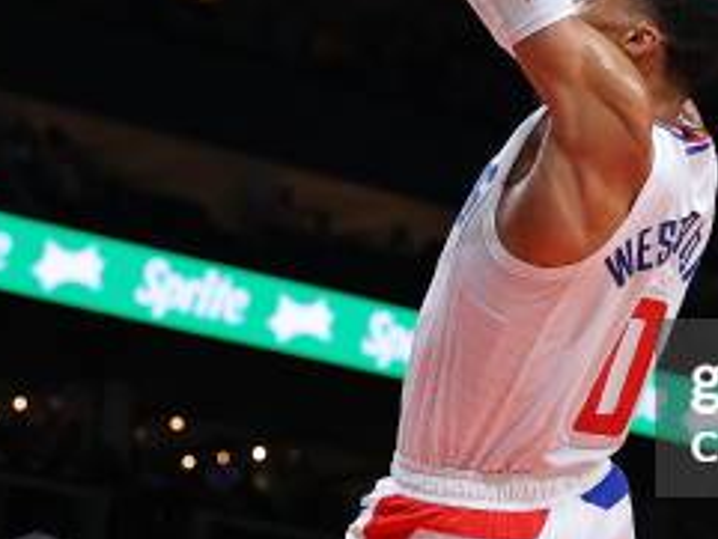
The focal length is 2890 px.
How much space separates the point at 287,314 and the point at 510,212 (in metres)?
18.0

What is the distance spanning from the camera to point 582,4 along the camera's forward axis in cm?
534

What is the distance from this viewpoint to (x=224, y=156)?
2715cm

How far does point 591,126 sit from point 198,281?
17491 mm

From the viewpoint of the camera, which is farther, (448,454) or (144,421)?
(144,421)

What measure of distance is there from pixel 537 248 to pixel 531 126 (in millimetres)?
254

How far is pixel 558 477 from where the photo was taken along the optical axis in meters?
5.37

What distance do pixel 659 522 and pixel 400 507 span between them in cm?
2173

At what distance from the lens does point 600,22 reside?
5.30m

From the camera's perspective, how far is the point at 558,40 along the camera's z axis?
195 inches

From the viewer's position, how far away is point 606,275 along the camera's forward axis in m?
5.22

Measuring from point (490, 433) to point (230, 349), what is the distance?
17.8 meters

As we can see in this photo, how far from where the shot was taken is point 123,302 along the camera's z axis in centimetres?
2180

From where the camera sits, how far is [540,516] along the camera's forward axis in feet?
17.5

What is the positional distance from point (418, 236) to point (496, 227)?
78.9ft

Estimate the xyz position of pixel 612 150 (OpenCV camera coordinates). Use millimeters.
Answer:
(438, -206, 4982)

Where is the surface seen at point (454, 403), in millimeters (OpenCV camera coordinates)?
(175, 246, 5297)

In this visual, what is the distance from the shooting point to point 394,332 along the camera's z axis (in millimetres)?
23732

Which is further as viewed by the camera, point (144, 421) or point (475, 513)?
point (144, 421)

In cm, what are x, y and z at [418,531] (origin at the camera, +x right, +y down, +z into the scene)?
(11, 48, 531)
